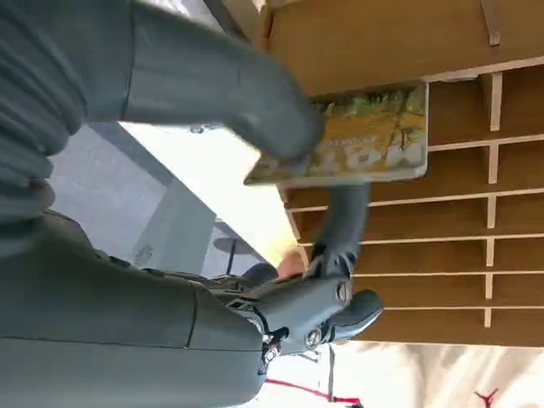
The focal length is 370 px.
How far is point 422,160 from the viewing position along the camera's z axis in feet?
0.272

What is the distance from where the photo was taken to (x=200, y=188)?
14.49 inches

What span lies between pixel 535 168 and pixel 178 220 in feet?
4.303

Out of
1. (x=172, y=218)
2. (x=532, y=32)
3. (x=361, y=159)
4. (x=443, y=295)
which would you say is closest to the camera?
(x=361, y=159)

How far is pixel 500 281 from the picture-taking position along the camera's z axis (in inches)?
7.65

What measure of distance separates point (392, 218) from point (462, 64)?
8.4cm

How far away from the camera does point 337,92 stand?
145mm

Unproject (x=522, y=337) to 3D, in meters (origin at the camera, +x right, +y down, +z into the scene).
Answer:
(0.145, 0.078, 0.199)

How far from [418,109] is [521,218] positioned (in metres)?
0.096

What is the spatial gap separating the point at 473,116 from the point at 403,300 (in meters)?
0.113

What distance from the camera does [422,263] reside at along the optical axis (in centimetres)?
19.4

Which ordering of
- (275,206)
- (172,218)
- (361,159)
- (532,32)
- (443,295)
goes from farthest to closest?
1. (172,218)
2. (275,206)
3. (443,295)
4. (532,32)
5. (361,159)

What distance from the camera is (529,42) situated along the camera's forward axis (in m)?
0.120

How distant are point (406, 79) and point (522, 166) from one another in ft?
0.226

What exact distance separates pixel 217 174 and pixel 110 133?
1.425m

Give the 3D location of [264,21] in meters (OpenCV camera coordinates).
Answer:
(-0.003, -0.090, 0.183)

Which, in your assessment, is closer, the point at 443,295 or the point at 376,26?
the point at 376,26

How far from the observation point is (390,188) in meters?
0.171

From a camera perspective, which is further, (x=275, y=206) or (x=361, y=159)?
(x=275, y=206)

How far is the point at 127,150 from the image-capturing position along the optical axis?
1.693 meters

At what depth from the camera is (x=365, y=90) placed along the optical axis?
141mm

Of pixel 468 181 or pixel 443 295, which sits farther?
pixel 443 295

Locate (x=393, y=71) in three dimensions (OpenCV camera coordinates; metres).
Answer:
(0.047, -0.051, 0.138)
